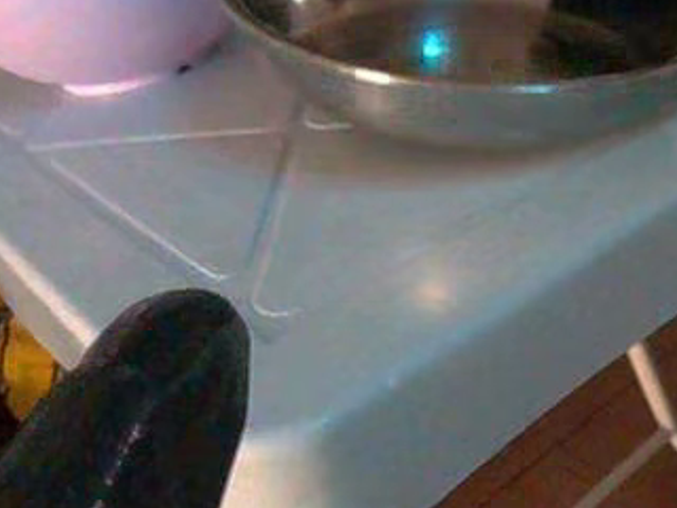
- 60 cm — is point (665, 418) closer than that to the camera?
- Nope.
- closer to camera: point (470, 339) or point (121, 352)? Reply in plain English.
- Point (121, 352) is nearer the lens.
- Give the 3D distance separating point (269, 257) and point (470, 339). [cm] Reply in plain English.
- Straight line: 6.3 cm.
